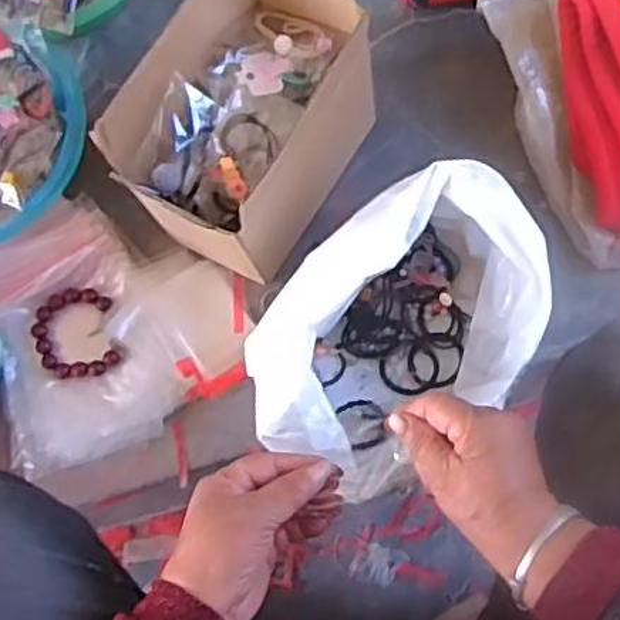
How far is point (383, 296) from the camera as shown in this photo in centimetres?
72.7

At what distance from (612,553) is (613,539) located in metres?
0.014

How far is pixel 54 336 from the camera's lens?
76.1 centimetres

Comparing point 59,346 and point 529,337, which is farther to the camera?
point 59,346

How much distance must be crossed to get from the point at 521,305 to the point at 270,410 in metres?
0.221

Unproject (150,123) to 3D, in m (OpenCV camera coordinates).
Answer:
(-0.121, -0.143, 0.641)

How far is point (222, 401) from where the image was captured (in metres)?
0.739

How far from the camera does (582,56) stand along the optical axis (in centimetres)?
68.9

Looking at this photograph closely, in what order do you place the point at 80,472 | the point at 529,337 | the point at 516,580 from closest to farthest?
the point at 516,580 < the point at 529,337 < the point at 80,472

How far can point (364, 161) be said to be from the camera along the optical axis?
2.580 feet

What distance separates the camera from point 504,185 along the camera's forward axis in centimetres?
62.2

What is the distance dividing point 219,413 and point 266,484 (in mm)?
249

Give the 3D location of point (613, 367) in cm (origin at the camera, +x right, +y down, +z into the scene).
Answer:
(19.5, 3.7, 49.5)

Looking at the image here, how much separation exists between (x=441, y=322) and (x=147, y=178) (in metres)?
0.281

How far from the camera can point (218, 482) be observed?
0.491 m

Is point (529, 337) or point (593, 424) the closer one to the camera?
point (593, 424)

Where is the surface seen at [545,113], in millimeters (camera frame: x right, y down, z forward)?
(215, -180, 717)

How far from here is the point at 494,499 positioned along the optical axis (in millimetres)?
436

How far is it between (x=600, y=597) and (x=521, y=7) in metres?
0.545

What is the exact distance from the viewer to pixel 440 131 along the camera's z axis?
78.2cm

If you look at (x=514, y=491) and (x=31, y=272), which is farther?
(x=31, y=272)

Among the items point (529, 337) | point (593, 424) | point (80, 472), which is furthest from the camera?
point (80, 472)

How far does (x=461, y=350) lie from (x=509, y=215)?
143 millimetres
